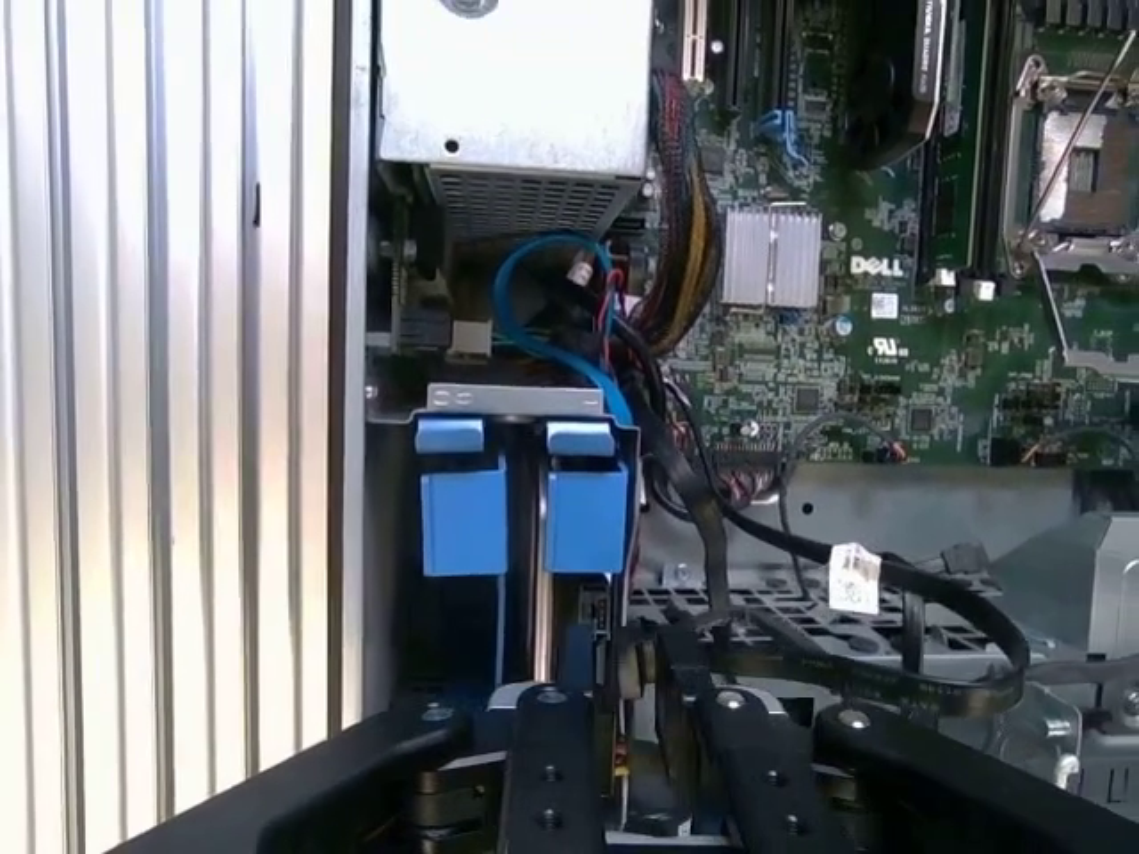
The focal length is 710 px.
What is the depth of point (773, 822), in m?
0.079
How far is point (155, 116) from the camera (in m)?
0.307
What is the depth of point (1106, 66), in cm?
32.7
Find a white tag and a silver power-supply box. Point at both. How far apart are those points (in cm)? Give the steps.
White tag: pixel (855, 577), depth ≈ 19.1 cm
Silver power-supply box: pixel (515, 89), depth ≈ 16.1 cm
Offset in the image plane ≈ 14.9 cm
Depth offset = 19.1 − 16.1 = 3.0 cm
Straight-line distance = √(offset in the image plane² + depth offset²) = √(14.9² + 3.0²) = 15.2 cm
